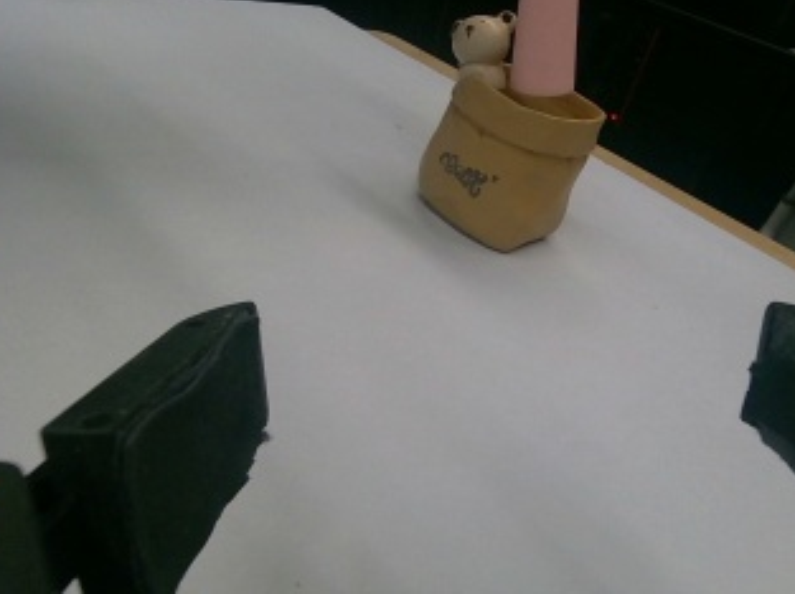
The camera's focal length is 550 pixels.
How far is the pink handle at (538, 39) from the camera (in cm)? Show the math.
Physical size ≈ 2.9 cm
Opposite edges: (515, 38), (576, 41)
Apparent size = √((576 − 515)² + (41 − 38)²) = 61 px
Depth = focal length × physical size / apparent size = 550 × 2.9 / 61 = 26.1 cm
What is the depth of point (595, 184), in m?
0.418
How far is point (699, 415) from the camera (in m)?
0.231
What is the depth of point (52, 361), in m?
0.170
